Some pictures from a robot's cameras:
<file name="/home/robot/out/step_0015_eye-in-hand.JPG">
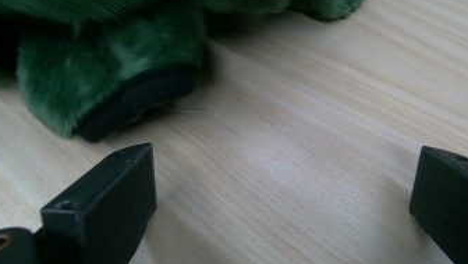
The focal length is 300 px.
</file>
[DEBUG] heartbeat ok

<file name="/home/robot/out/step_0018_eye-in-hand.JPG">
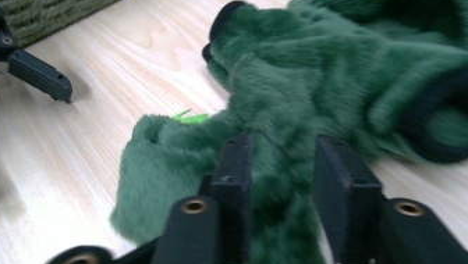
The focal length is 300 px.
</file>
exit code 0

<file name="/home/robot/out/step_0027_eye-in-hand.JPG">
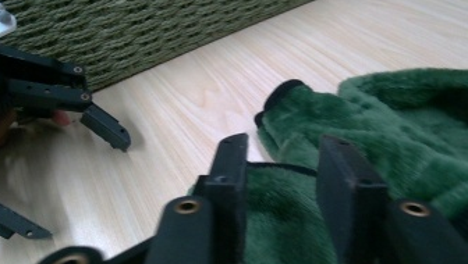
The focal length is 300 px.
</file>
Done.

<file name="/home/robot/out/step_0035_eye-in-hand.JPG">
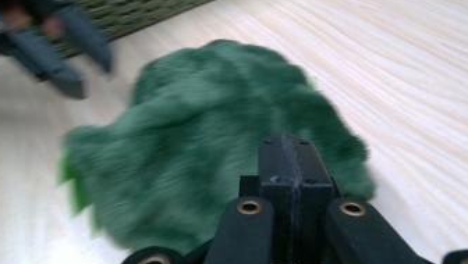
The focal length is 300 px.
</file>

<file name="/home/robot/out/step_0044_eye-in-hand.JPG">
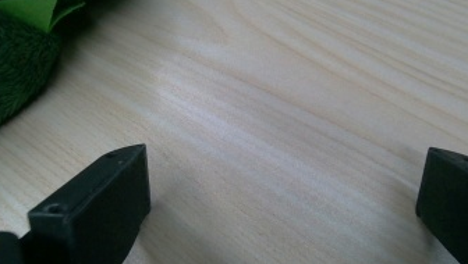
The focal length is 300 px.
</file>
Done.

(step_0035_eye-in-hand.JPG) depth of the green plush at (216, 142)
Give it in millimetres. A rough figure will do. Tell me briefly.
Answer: Estimated at 145 mm.
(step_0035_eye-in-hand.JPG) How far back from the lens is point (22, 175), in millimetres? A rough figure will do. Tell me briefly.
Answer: The camera is 240 mm from point (22, 175).
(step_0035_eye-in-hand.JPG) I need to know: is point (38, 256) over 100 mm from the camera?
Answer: yes
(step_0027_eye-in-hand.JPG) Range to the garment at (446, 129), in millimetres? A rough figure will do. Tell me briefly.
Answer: About 209 mm from the camera.
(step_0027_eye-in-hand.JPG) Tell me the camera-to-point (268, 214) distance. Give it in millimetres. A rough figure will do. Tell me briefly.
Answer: It's about 133 mm away.
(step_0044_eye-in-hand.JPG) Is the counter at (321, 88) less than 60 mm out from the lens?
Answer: no
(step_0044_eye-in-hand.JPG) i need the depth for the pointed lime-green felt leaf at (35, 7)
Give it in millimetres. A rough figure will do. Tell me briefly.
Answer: The camera is 113 mm from the pointed lime-green felt leaf at (35, 7).
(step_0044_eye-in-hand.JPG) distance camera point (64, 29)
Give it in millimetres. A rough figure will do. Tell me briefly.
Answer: It's roughly 145 mm from the lens.
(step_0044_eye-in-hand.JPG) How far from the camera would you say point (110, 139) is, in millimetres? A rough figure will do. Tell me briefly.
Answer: Looks like 115 mm.
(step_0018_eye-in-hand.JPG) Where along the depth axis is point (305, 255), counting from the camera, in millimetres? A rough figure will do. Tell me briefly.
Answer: Depth: 97 mm.
